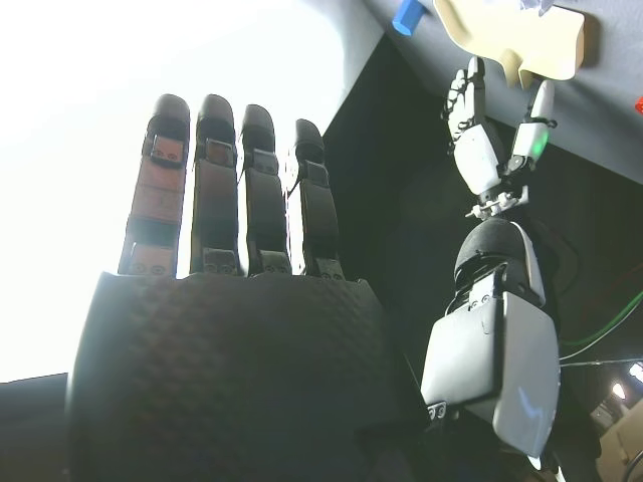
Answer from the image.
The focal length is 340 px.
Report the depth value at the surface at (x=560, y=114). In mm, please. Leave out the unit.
545
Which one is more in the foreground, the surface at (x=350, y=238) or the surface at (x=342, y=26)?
surface at (x=342, y=26)
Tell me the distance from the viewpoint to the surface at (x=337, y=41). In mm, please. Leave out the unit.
584
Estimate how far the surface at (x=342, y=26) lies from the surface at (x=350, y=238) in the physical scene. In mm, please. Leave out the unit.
412
